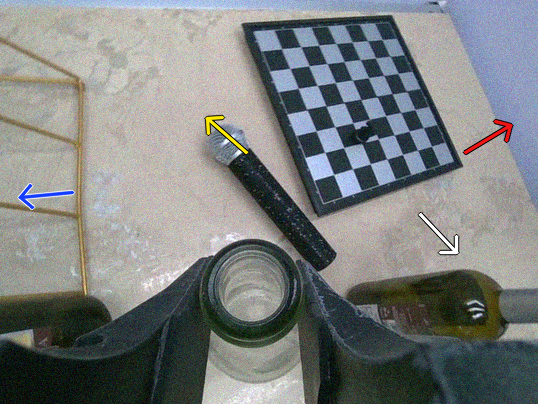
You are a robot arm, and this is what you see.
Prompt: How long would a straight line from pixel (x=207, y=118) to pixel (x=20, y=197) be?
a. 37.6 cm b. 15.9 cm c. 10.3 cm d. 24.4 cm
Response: d. 24.4 cm

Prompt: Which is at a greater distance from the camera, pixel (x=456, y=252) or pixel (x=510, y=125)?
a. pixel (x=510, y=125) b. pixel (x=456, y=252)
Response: a. pixel (x=510, y=125)

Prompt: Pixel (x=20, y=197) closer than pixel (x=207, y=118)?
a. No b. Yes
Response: b. Yes

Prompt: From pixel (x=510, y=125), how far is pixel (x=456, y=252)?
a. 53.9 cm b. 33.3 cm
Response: b. 33.3 cm

